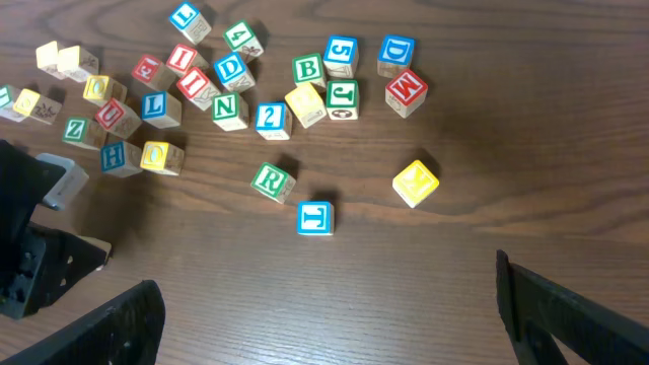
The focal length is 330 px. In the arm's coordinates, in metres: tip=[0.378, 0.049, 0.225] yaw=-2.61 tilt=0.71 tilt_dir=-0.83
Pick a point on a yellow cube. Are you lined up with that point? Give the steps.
Yellow cube: at (416, 183)
Where the gripper would land, going straight down: (365, 280)
Error right in the image ~ 0.050 m
Error up in the image ~ 0.085 m
Image right, in the arm's axes = (cos(yaw), sin(yaw)) = (cos(-2.61), sin(-2.61)) = (-0.862, -0.507)
Image up, in the arm's axes = (-sin(yaw), cos(yaw)) = (0.507, -0.862)
Move = error right * image right + error up * image up = 0.050 * (-0.862, -0.507) + 0.085 * (0.507, -0.862) = (0.000, -0.099) m
Goal = tip + move = (0.378, 0.049) + (0.000, -0.099) = (0.378, -0.050) m
Distance to move = sqrt(0.000**2 + (-0.099)**2) = 0.099 m
Lined up (within 0.02 m)? 0.099 >= 0.02, so no
